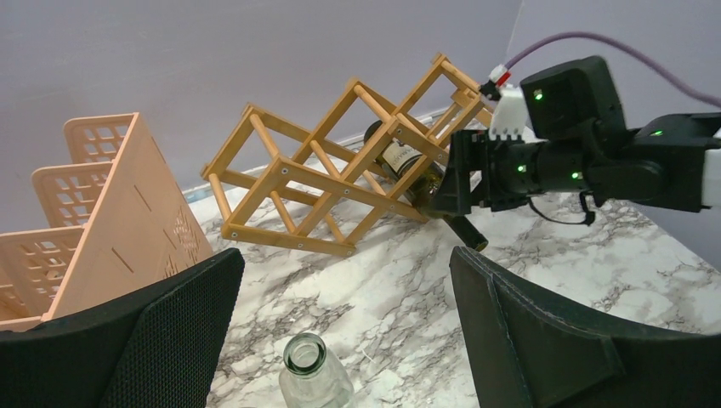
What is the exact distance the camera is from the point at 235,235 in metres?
0.442

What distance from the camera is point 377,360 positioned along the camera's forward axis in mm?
497

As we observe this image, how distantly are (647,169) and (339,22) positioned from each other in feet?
1.687

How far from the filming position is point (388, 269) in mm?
592

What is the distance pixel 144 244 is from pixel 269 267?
231mm

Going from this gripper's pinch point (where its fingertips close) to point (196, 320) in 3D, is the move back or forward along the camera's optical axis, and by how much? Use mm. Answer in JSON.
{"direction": "back", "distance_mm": 42}

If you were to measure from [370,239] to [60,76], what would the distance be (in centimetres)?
49.8

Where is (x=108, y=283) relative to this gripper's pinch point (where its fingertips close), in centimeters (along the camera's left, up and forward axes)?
(21.3, -4.6, 16.6)

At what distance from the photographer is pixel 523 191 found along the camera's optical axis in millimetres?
413

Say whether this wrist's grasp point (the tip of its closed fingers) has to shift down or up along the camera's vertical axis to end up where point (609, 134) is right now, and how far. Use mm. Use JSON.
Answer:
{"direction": "up", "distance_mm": 84}

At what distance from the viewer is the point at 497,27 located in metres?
0.802

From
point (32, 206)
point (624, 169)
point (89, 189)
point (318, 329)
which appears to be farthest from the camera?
point (32, 206)

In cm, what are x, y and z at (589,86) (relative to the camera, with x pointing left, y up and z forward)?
(-19.1, 10.3, 30.8)

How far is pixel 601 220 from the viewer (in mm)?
660

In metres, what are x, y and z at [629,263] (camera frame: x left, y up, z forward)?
(-0.439, -0.090, 0.602)

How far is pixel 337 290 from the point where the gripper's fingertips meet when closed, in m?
0.432

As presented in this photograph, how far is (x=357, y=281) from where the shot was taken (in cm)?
57.7

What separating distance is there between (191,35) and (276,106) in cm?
18.3

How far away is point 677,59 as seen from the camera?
0.582 metres

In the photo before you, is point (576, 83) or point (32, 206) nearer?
point (576, 83)

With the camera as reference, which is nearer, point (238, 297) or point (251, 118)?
point (251, 118)

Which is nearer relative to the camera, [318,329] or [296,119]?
[318,329]

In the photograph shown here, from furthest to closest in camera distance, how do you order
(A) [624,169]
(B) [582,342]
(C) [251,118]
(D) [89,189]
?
(C) [251,118] > (D) [89,189] > (A) [624,169] > (B) [582,342]

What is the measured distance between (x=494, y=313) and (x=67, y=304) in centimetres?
30.2

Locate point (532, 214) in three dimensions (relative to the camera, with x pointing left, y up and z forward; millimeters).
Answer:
(-308, -11, 669)

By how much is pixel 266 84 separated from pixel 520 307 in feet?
2.074

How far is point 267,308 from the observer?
1.797ft
